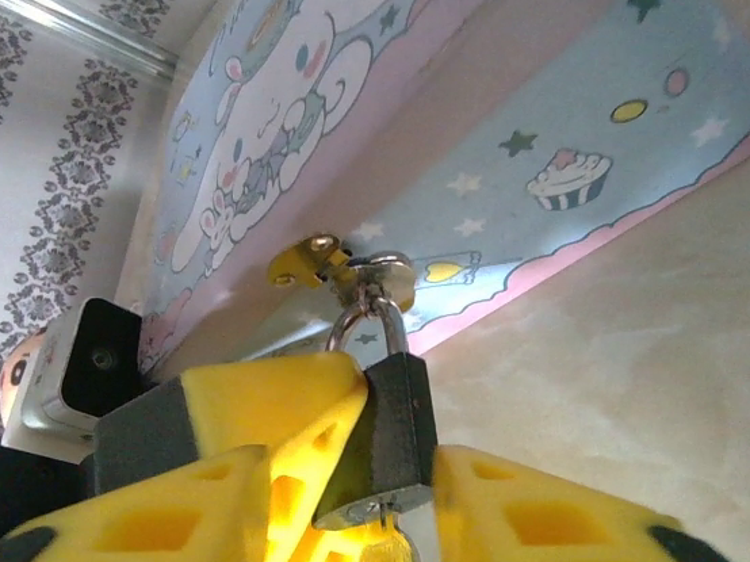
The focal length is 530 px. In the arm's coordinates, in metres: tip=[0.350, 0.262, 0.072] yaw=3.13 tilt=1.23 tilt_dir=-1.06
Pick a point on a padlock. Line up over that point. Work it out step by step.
Padlock: pixel (397, 428)
Where the gripper would land: (391, 476)
Error right in the picture: about 0.000 m
Error up in the picture: about 0.009 m
Picture right, in the arm's axes = (cos(yaw), sin(yaw)) = (cos(3.13), sin(3.13)) = (-1.000, 0.012)
Picture up, in the arm's axes = (-sin(yaw), cos(yaw)) = (-0.012, -1.000)
Move = error right * picture right + error up * picture up = 0.000 * (-1.000, 0.012) + 0.009 * (-0.012, -1.000) = (0.000, -0.009) m
Target = tip + move = (0.350, 0.262) + (0.000, -0.009) = (0.350, 0.253) m
Length of the move = sqrt(0.000^2 + (-0.009)^2) = 0.009 m
Lined up before the move (within 0.02 m)? 0.009 < 0.02, so yes
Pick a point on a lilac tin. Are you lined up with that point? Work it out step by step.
Lilac tin: pixel (485, 115)
Where the gripper would land: (391, 476)
Error right in the picture: about 0.038 m
Error up in the picture: about 0.054 m
Picture right, in the arm's axes = (cos(yaw), sin(yaw)) = (cos(3.13), sin(3.13)) = (-1.000, 0.012)
Picture up, in the arm's axes = (-sin(yaw), cos(yaw)) = (-0.012, -1.000)
Move = error right * picture right + error up * picture up = 0.038 * (-1.000, 0.012) + 0.054 * (-0.012, -1.000) = (-0.039, -0.054) m
Target = tip + move = (0.350, 0.262) + (-0.039, -0.054) = (0.311, 0.208) m
Length of the move = sqrt((-0.039)^2 + (-0.054)^2) = 0.067 m
Lined up (within 0.02 m)? 0.067 >= 0.02, so no
